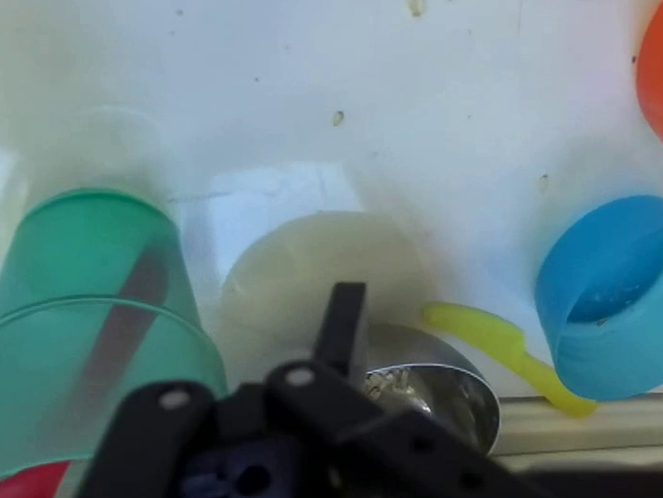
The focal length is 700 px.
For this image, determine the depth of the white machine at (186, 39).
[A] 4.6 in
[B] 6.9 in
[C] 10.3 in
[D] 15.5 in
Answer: C
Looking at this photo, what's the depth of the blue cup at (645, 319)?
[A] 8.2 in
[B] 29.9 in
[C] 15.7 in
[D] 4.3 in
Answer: C
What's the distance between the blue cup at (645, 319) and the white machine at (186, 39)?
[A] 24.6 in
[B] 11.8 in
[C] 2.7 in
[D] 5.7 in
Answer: B
